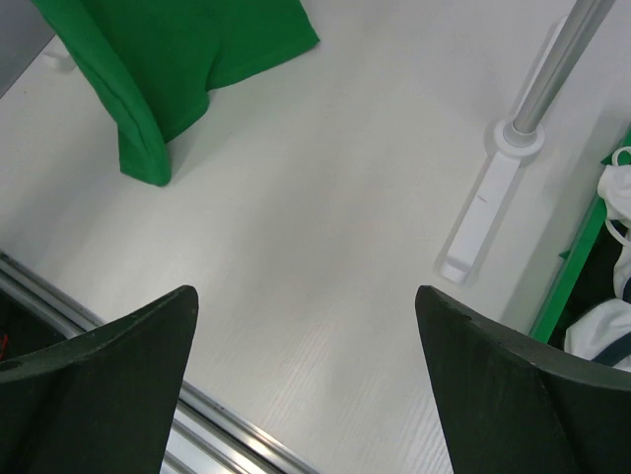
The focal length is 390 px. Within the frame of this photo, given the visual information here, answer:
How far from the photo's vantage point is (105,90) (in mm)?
410

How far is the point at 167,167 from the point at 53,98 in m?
0.241

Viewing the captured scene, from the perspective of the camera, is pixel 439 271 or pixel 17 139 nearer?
pixel 439 271

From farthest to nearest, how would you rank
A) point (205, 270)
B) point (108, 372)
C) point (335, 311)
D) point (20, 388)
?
1. point (205, 270)
2. point (335, 311)
3. point (108, 372)
4. point (20, 388)

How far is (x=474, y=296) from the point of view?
16.21 inches

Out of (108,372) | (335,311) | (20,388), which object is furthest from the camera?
(335,311)

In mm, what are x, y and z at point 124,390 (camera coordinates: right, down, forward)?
(-45, 35, 90)

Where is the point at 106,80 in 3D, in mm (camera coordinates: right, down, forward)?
(-216, -165, 396)

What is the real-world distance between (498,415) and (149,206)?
0.480 meters

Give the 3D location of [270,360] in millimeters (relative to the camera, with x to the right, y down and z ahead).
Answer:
(-48, 130, 415)

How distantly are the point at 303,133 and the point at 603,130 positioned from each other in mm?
358

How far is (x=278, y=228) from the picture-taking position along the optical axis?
45.9 centimetres

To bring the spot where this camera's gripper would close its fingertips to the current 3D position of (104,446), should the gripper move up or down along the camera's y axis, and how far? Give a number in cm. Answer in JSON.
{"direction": "down", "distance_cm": 2.4}

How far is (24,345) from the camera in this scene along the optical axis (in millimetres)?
442

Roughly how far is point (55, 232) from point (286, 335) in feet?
1.083

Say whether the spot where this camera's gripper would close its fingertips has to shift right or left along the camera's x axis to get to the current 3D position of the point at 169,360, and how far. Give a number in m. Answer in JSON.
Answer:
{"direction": "left", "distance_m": 0.041}

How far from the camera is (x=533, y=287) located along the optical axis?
1.337ft

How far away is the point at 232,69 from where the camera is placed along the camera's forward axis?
520 mm

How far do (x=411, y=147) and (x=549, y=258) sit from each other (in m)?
0.198

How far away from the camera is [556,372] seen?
0.071 m

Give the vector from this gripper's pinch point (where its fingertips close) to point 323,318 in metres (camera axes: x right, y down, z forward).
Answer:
(0.013, 0.065, 0.273)

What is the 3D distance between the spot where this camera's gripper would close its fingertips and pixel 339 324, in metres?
0.280

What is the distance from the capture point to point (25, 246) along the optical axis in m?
0.491

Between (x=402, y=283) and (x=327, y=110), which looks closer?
(x=402, y=283)

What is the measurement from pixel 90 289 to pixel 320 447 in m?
0.324

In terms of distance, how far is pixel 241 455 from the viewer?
1.281ft

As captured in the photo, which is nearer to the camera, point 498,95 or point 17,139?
point 498,95
